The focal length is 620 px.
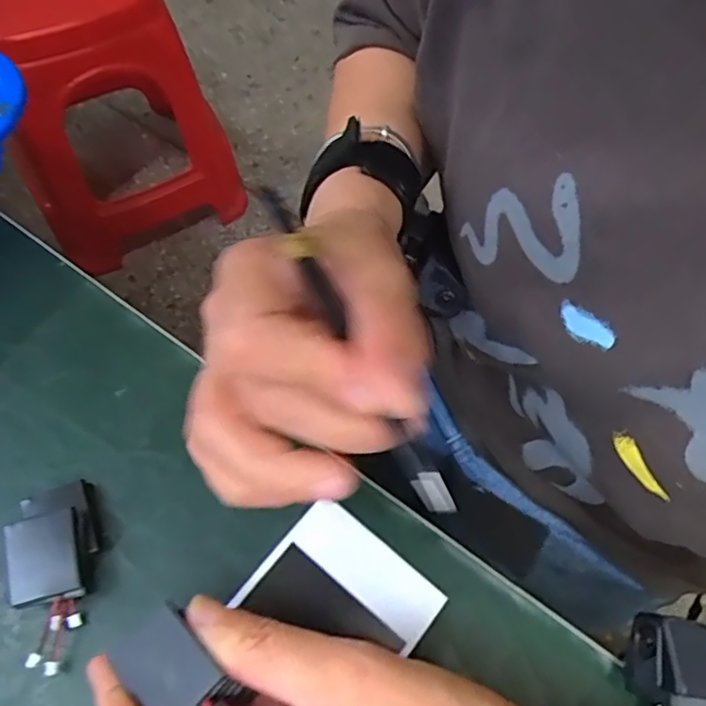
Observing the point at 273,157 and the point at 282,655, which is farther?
the point at 273,157

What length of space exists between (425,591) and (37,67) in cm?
94.1

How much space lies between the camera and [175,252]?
1.21 metres

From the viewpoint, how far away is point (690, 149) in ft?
0.62

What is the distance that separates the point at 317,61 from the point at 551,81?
1386mm

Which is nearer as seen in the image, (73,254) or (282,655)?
(282,655)

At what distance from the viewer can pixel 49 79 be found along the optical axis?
89.9cm

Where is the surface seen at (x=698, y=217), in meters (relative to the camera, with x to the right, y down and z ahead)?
(0.113, -0.045, 0.198)

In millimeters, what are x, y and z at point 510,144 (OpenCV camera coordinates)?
(66, -87, 254)

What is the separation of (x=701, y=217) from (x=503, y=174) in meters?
0.09

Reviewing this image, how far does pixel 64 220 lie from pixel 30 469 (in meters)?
0.91

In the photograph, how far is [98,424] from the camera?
28.2cm

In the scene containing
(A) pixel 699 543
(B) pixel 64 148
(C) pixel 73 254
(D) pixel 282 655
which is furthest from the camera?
(C) pixel 73 254

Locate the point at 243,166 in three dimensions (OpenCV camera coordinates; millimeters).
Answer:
(-227, -390, 1290)

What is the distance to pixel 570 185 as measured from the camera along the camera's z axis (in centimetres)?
23.3

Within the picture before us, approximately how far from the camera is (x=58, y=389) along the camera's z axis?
0.955 ft

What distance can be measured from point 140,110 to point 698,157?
1354 mm

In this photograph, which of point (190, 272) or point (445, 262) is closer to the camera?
point (445, 262)

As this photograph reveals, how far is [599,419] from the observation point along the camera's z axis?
0.28 metres

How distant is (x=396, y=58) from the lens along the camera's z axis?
33.6 centimetres

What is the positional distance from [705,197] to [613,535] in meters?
0.27

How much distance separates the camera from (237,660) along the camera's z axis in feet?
0.65

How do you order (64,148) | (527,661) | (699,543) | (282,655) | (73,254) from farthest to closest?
(73,254), (64,148), (699,543), (527,661), (282,655)
